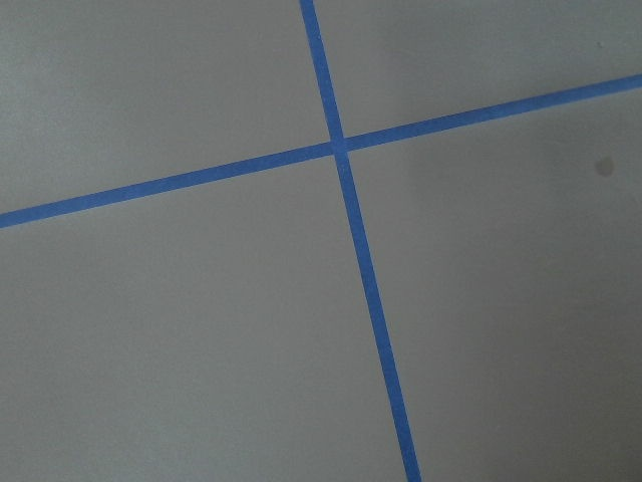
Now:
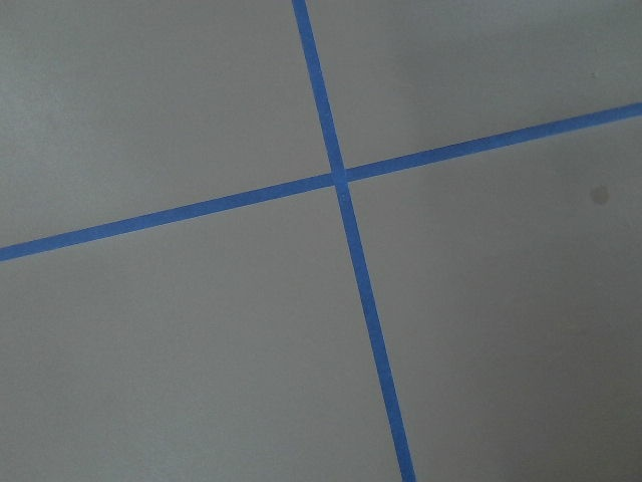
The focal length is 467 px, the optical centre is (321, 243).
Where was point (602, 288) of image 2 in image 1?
[606, 262]
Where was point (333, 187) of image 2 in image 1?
[332, 156]
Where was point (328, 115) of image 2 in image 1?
[328, 83]
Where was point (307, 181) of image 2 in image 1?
[306, 150]
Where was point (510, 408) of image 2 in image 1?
[512, 384]
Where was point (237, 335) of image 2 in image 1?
[232, 309]
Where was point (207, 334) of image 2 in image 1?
[201, 308]
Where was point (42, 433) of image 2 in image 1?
[28, 411]
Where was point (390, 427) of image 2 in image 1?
[390, 403]
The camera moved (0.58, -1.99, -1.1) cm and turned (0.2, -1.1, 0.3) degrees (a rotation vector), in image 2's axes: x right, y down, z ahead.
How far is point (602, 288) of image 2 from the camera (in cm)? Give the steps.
Same point in image 1: (606, 262)
Lens distortion: small
Corrected for the turn = (606, 262) rotated by (-0.2, 1.1, -0.3) degrees = (619, 262)
Parallax in y = 262 − 288 = -26 px
Pixels from centre = 262 − 243 = 19 px
Depth = (focal length × move down − pixels from centre × move ahead) ÷ parallax = (467 × (-1.99) − 19 × (-1.1)) ÷ (-26) = (-929.33 − (-20.9)) ÷ (-26) = -908.43 ÷ (-26) = 34.9 cm
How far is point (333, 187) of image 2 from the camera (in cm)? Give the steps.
Same point in image 1: (332, 156)
Lens distortion: small
Corrected for the turn = (332, 156) rotated by (-0.2, 1.1, -0.3) degrees = (341, 158)
Parallax in y = 158 − 187 = -29 px
Pixels from centre = 158 − 243 = -85 px
Depth = (focal length × move down − pixels from centre × move ahead) ÷ parallax = (467 × (-1.99) − (-85) × (-1.1)) ÷ (-29) = (-929.33 − 93.5) ÷ (-29) = -1022.83 ÷ (-29) = 35.3 cm
